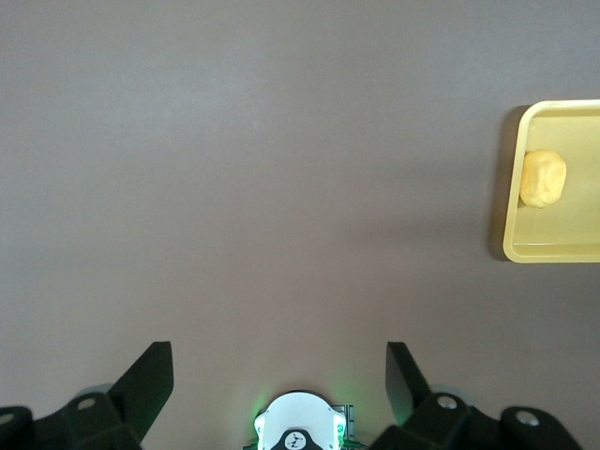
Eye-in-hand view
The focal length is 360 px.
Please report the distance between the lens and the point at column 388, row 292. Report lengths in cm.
Maybe 66 centimeters.
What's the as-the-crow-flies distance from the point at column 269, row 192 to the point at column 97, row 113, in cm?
About 32 centimeters.
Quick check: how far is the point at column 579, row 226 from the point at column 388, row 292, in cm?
Close to 34 centimeters.
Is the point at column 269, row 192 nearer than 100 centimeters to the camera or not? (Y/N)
Y.
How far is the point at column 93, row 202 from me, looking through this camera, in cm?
It's about 65 centimeters away.
